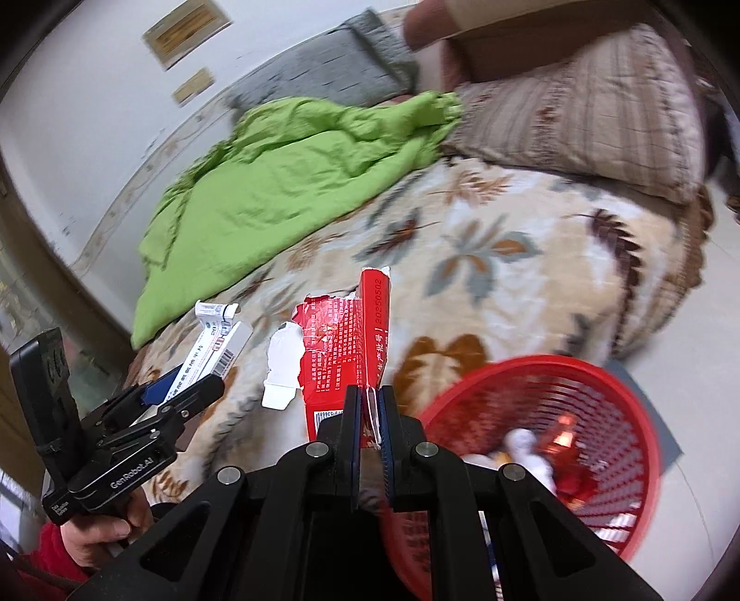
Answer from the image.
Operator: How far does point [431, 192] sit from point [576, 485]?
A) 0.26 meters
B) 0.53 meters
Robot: B)
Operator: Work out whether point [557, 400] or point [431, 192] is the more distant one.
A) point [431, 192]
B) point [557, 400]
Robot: A)
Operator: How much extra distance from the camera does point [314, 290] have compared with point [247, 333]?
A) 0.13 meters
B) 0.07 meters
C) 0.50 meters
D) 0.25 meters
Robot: D)
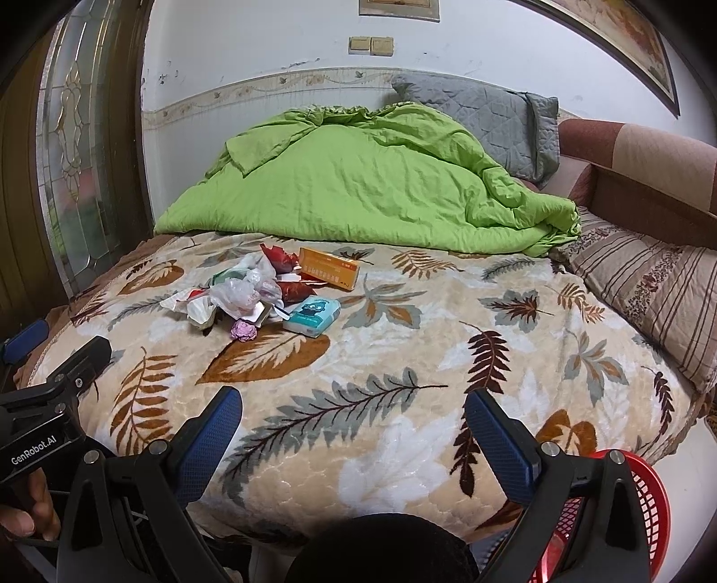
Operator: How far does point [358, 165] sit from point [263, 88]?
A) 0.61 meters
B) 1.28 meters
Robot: A)
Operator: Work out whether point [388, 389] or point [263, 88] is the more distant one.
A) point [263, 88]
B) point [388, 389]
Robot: A)
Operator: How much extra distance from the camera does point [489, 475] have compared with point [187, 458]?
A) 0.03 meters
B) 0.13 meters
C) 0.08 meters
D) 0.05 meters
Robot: B)
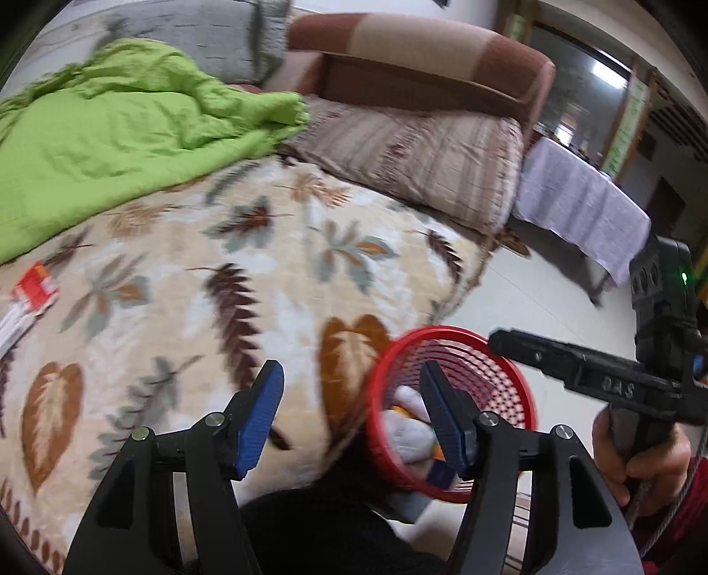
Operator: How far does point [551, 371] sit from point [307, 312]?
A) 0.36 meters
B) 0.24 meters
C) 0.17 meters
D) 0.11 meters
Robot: B)
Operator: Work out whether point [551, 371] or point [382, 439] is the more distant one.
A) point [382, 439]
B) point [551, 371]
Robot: A)
